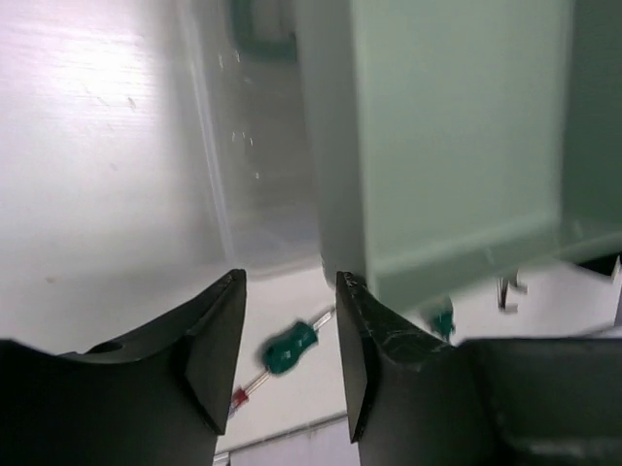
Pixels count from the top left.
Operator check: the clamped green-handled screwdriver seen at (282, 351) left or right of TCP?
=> Left.
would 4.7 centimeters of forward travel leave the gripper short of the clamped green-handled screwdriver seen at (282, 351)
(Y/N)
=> Y.
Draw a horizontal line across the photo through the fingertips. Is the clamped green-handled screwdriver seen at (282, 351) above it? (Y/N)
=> N.
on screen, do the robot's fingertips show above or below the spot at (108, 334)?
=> Above.
